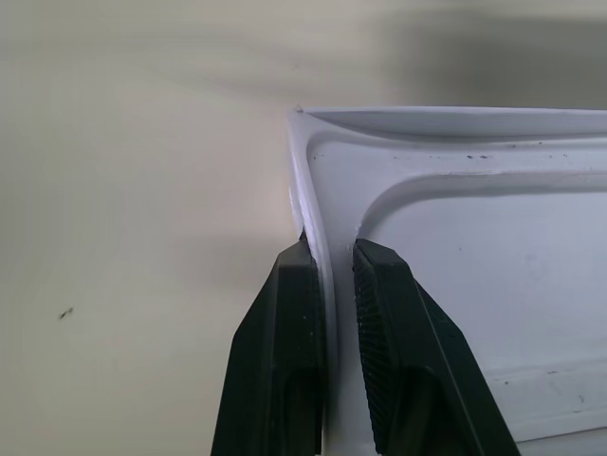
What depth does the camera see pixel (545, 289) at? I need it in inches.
Roughly 4.4 inches.

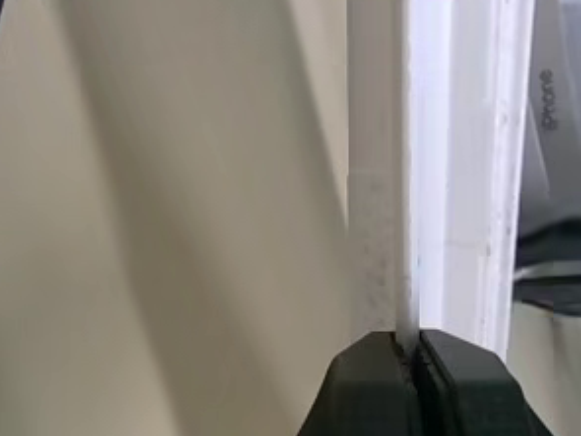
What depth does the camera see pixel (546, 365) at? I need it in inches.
Roughly 12.9 inches.

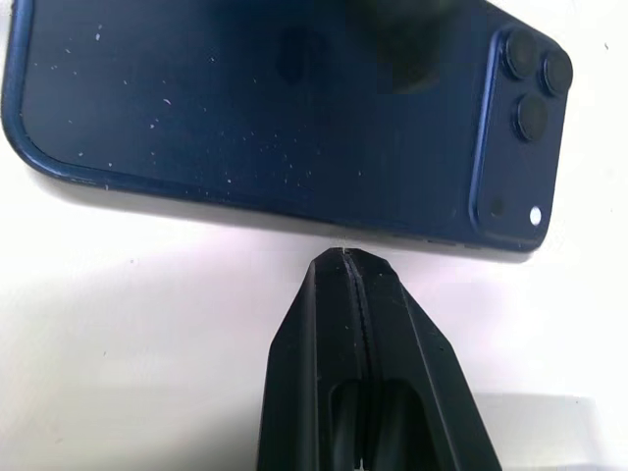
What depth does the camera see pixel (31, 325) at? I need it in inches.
Roughly 3.7 inches.

